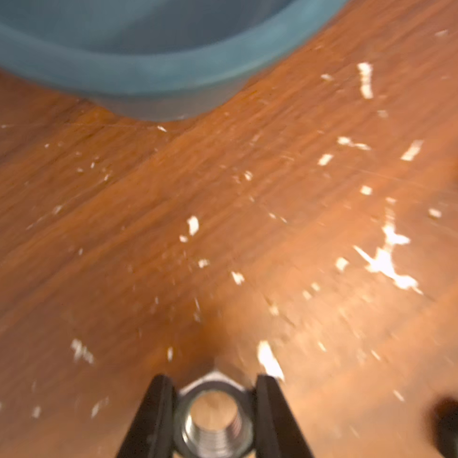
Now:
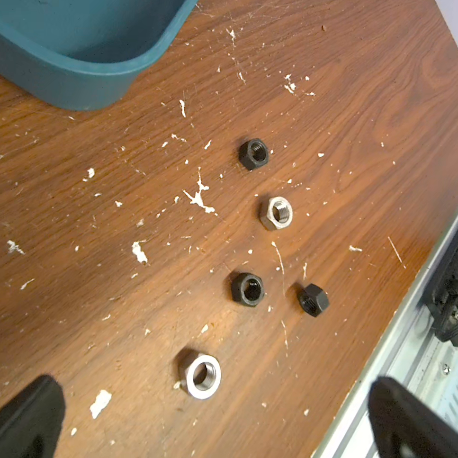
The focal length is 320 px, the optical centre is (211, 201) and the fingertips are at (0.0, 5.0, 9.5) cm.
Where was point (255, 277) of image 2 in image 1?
out of view
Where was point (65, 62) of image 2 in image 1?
[93, 72]
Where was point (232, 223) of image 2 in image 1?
[450, 306]
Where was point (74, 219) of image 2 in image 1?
[165, 306]
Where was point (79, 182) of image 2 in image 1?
[174, 243]
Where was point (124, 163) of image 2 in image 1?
[249, 203]
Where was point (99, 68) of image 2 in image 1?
[171, 71]
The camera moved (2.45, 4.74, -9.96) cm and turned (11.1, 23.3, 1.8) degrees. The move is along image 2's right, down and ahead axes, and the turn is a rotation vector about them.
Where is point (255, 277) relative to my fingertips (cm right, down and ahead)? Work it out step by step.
In image 1: out of view, so can't triangulate
Depth ≈ 23.0 cm
Right of the camera ≈ 3.1 cm
Down from the camera ≈ 5.1 cm
Offset = (right, down, depth) - fingertips = (3.1, 5.1, 23.0) - (0.0, 5.0, 9.5) = (3.1, 0.1, 13.5) cm
Would closing now pinch that exact spot? no
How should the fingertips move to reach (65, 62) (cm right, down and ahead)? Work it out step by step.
In image 1: (93, 72)
Lens distortion: small
With the camera's turn undone = (93, 72) rotated by (-11.1, -23.3, -1.8) degrees = (-82, 122)
Parallax in x = -82 - 65 = -147 px
Pixels from centre = -82 - 211 = -293 px
Depth = (focal length * move right - pixels from centre * move ahead) / parallax = (320 * 2.45 - (-293) * (-9.96)) / (-147) = (784 - 2918.28) / (-147) = -2134.28 / (-147) = 14.5 cm
Right of the camera ≈ -6.7 cm
Down from the camera ≈ -6.0 cm
Offset = (right, down, depth) - fingertips = (-6.7, -6.0, 14.5) - (0.0, 5.0, 9.5) = (-6.7, -11.0, 5.0) cm
Would closing now pinch that exact spot? no
